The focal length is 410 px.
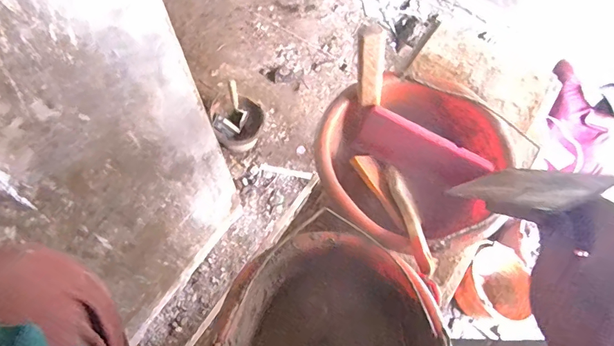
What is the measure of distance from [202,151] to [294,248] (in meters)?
0.636

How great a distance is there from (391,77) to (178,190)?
0.714 m

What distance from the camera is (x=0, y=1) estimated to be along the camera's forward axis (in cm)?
44.9

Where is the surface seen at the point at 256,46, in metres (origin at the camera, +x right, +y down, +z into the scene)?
(-0.244, -0.607, 1.955)

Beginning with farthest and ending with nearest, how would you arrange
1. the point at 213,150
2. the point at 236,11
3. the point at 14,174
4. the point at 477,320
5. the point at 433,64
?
the point at 236,11
the point at 477,320
the point at 213,150
the point at 433,64
the point at 14,174

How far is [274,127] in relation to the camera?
1850mm

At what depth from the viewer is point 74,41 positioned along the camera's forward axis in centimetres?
55.7

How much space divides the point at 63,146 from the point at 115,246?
1.296ft

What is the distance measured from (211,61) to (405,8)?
103.3 cm

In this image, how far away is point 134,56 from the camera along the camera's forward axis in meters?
0.654

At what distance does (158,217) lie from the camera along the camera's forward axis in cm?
107.3

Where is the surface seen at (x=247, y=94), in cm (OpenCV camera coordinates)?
(-26.8, -35.2, 182.5)

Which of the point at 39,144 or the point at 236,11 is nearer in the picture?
the point at 39,144

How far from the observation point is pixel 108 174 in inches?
31.12

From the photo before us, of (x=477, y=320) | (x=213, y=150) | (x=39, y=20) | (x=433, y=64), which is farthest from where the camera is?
(x=477, y=320)

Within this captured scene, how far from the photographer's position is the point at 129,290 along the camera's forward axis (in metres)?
1.194

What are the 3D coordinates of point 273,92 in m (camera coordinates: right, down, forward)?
(-0.156, -0.375, 1.893)

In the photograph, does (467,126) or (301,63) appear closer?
(467,126)

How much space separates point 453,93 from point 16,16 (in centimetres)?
54.9

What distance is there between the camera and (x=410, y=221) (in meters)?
0.492

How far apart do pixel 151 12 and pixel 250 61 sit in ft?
4.368

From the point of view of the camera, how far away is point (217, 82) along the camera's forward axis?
1.921 meters

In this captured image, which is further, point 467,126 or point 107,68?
point 107,68
